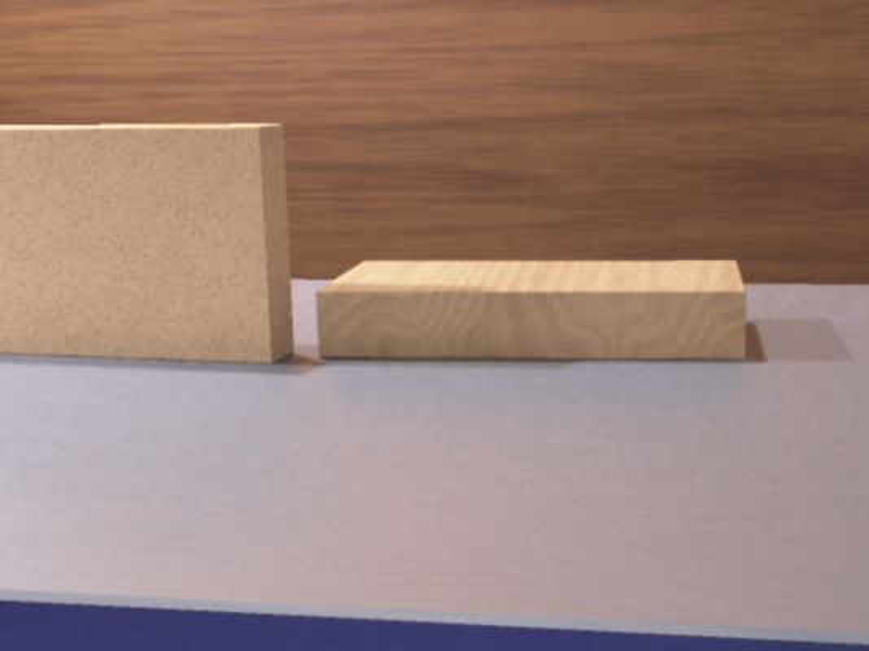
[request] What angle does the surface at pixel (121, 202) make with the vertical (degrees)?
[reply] approx. 0°
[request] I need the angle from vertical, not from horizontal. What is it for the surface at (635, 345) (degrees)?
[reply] approx. 0°
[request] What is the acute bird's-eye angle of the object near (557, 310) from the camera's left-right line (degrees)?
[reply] approx. 9°
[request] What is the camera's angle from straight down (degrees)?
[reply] approx. 80°
